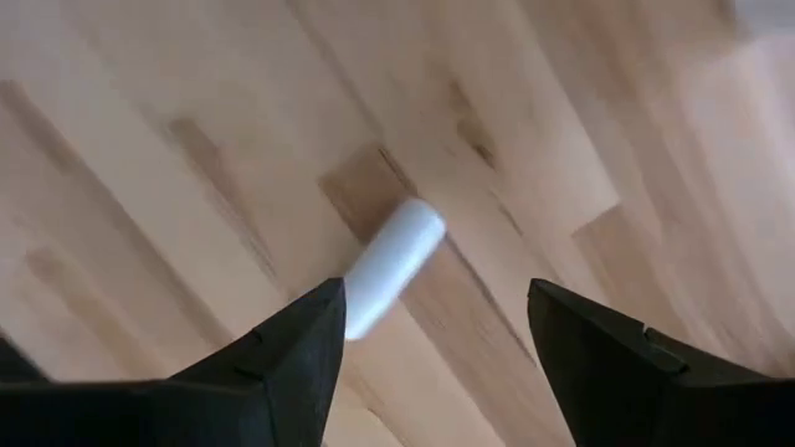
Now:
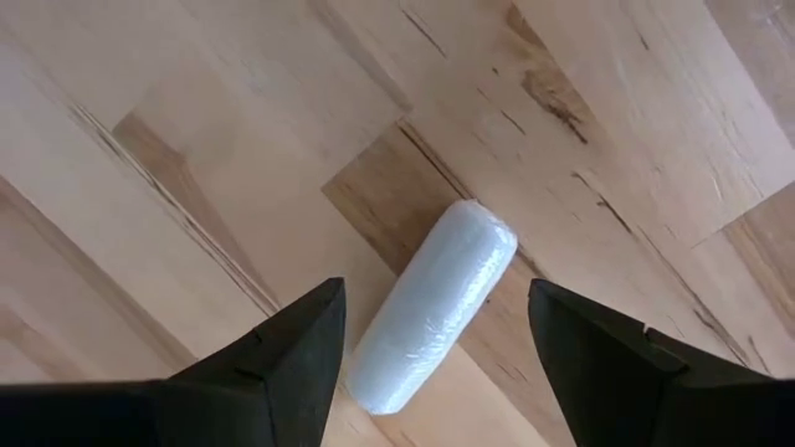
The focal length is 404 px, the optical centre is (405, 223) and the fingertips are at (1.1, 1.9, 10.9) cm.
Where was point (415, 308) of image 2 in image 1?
[374, 272]
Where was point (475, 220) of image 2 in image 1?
[420, 211]
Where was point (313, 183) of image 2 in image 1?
[311, 177]
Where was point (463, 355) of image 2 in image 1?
[404, 309]
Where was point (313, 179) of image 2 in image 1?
[311, 174]
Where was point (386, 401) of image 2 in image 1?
[354, 330]
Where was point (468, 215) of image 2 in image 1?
[418, 209]
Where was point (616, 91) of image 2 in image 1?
[514, 139]
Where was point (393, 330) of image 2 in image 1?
[359, 282]
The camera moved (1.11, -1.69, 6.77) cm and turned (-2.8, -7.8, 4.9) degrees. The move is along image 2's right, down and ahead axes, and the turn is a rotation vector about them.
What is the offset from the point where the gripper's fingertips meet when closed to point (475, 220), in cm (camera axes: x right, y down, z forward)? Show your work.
In image 1: (420, 211)
Lens distortion: small
Corrected for the turn = (420, 211) rotated by (2.8, 7.8, -4.9) degrees = (474, 187)
Shift in y = 187 − 220 = -33 px
Pixels from centre = 187 − 223 = -36 px
Depth = (focal length × move down − pixels from centre × move ahead) / shift = (404 × (-1.69) − (-36) × 6.77) / (-33) = (-682.76 − (-243.72)) / (-33) = -439.04 / (-33) = 13.3 cm
Right of the camera = (x − centre x) × depth / focal length = (475 − 405) × 13.3 / 404 = 2.3 cm
Down from the camera = (y − centre y) × depth / focal length = (220 − 223) × 13.3 / 404 = -0.1 cm
From the fingertips = (right, down, depth) − fingertips = (2.3, -0.1, 13.3) − (1.1, 1.9, 10.9) = (1.2, -2.0, 2.4) cm
If I closed now, would that point be between the fingertips? no
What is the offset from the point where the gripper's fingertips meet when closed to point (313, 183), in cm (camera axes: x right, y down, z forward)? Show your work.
In image 1: (311, 177)
Lens distortion: small
Corrected for the turn = (311, 177) rotated by (2.8, 7.8, -4.9) degrees = (363, 164)
Shift in x = 363 − 313 = 50 px
Pixels from centre = 363 − 405 = -42 px
Depth = (focal length × move right − pixels from centre × move ahead) / shift = (404 × 1.11 − (-42) × 6.77) / 50 = (448.44 − (-284.34)) / 50 = 732.78 / 50 = 14.7 cm
Right of the camera = (x − centre x) × depth / focal length = (313 − 405) × 14.7 / 404 = -3.3 cm
Down from the camera = (y − centre y) × depth / focal length = (183 − 223) × 14.7 / 404 = -1.5 cm
From the fingertips = (right, down, depth) − fingertips = (-3.3, -1.5, 14.7) − (1.1, 1.9, 10.9) = (-4.4, -3.4, 3.8) cm
If I closed now, would that point be between the fingertips? no
